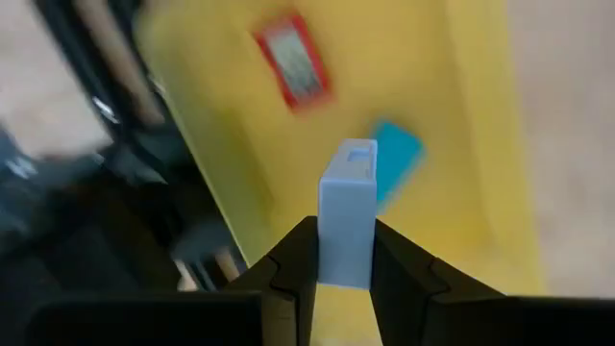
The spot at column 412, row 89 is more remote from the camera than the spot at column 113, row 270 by 3.6 inches.
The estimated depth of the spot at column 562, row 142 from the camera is 8.8 inches.
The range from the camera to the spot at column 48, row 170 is 11.7 inches.
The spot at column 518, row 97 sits 8.6 inches from the camera.
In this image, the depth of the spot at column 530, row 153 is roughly 9.1 inches.
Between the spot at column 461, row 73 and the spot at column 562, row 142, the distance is 3.6 inches.
